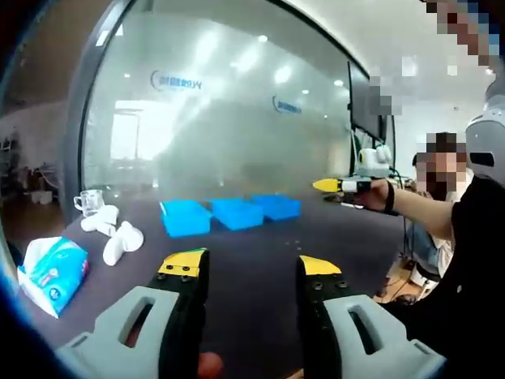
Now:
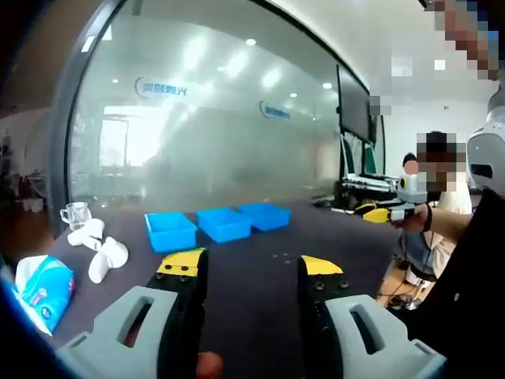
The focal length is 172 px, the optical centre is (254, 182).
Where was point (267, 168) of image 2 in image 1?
[279, 162]
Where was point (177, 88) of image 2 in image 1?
[193, 81]
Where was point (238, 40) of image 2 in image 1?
[250, 36]
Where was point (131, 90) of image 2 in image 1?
[146, 83]
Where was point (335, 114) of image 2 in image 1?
[346, 111]
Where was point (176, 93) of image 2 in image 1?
[191, 87]
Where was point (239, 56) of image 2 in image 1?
[251, 51]
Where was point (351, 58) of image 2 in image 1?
[362, 56]
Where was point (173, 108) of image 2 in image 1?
[186, 102]
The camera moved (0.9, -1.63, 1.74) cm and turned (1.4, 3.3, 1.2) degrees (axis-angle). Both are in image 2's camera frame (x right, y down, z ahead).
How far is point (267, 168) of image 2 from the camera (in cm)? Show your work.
Same point in image 1: (279, 162)
Lens distortion: small
Without the rotation = (279, 162) rotated by (-1.4, -3.3, -1.2) degrees = (269, 166)
Disparity in x = 269 - 267 = 2 px, too small to triangulate
Depth by eye ≈ 93.2 cm
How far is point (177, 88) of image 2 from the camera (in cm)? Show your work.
Same point in image 1: (193, 81)
Lens distortion: too large to triangulate
Depth by eye ≈ 62.3 cm
